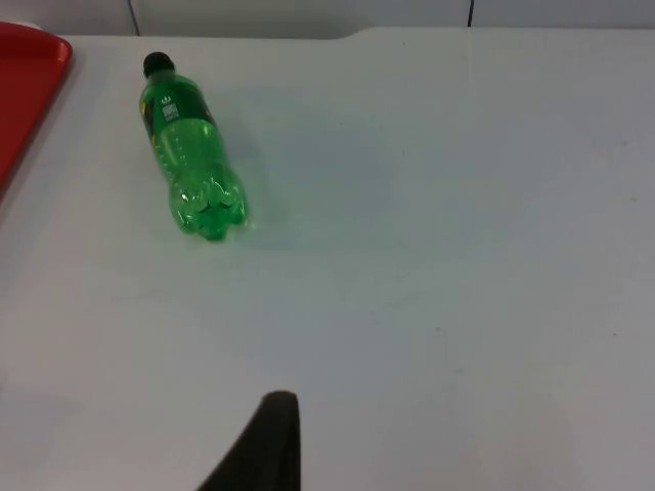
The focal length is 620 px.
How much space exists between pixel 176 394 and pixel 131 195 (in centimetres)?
21.3

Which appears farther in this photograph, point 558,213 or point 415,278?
point 558,213

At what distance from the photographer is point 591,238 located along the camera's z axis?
518 millimetres

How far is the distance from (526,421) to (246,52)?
1.656 feet

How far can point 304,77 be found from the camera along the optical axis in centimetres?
67.7

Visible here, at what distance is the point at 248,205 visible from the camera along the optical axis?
21.87 inches

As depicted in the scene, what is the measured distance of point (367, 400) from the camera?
1.413ft

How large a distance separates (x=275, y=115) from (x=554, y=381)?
373 mm

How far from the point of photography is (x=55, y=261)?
521 millimetres

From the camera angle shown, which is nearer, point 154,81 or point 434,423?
point 434,423

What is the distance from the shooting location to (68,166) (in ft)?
1.955

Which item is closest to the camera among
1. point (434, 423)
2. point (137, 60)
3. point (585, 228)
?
point (434, 423)

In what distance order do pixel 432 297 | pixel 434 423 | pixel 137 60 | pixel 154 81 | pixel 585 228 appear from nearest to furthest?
pixel 434 423 < pixel 432 297 < pixel 585 228 < pixel 154 81 < pixel 137 60

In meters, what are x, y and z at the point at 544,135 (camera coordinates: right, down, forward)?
(0.209, -0.123, 0.602)

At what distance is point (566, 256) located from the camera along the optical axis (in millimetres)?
507

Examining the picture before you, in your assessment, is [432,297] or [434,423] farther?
[432,297]

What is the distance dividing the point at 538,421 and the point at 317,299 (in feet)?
0.594

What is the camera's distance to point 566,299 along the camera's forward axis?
48.0 centimetres

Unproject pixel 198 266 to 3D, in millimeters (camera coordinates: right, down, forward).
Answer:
(-105, 2, 513)

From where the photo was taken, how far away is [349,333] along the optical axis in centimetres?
46.5

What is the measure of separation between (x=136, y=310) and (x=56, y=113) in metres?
0.283

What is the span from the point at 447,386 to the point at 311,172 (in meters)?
0.244

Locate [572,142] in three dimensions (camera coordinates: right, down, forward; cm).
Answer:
(23.2, -11.4, 59.4)
